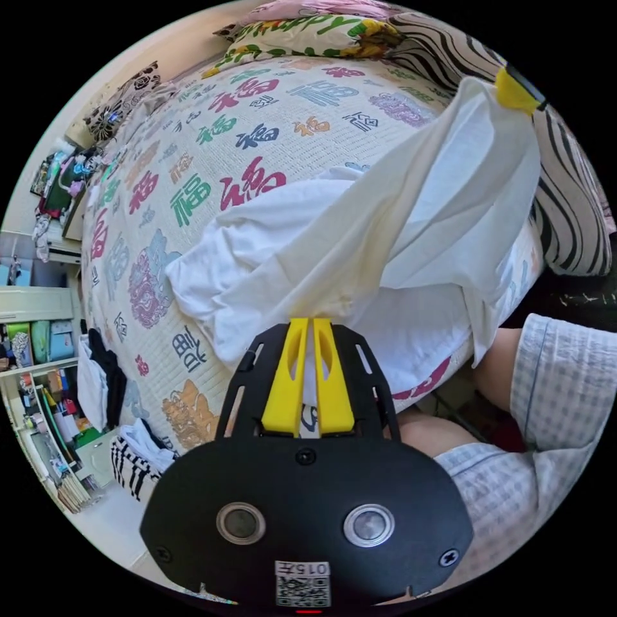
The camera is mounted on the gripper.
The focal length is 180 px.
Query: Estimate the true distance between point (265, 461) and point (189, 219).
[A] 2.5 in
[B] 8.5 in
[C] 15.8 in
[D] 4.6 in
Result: [C]
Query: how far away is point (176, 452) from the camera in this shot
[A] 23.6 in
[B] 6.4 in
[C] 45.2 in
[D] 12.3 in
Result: [D]
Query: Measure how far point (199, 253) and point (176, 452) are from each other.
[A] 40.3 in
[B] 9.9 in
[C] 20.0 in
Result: [C]
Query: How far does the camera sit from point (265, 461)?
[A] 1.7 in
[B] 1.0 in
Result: [A]
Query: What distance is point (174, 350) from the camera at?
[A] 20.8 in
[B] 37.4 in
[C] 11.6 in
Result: [C]
